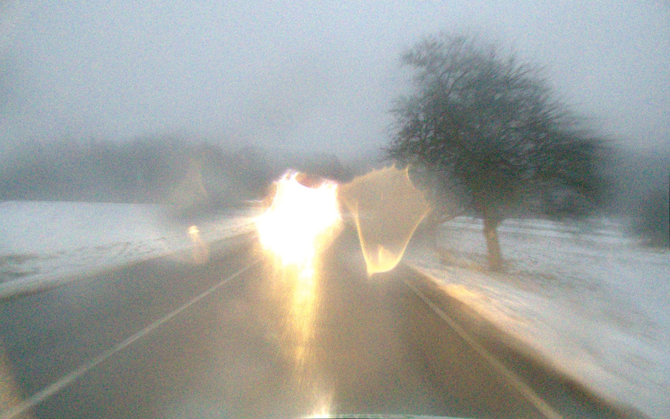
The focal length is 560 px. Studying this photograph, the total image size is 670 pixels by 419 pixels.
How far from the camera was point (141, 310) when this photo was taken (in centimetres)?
866

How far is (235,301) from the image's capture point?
9456 millimetres

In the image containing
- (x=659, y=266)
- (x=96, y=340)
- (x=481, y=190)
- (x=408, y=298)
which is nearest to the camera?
(x=96, y=340)

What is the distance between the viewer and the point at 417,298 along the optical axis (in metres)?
10.0

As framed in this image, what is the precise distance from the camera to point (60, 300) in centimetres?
969

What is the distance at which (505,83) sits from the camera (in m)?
19.4

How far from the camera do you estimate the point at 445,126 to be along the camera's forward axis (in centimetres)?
1985

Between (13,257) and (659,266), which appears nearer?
(13,257)

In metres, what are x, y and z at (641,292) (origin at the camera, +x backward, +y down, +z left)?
(-17.70, 2.59, -9.45)

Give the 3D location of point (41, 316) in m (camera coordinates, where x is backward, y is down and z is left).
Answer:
(-8.37, 1.56, 4.44)

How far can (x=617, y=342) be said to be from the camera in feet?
24.8

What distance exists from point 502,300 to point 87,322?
6648 millimetres

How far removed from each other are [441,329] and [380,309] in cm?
159

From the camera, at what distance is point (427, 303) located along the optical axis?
31.6 feet

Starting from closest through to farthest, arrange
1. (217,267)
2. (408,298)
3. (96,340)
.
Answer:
(96,340), (408,298), (217,267)

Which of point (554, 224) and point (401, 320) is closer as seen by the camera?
point (401, 320)

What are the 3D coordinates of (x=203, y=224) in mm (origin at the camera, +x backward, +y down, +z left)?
(-27146, 831, 6594)

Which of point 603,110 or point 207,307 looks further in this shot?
point 603,110

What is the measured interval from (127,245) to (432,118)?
47.0 ft

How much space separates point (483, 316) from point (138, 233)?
91.7 feet

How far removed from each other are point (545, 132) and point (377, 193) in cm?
964

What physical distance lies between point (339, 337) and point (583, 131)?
13729 mm

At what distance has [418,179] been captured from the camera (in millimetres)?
31104
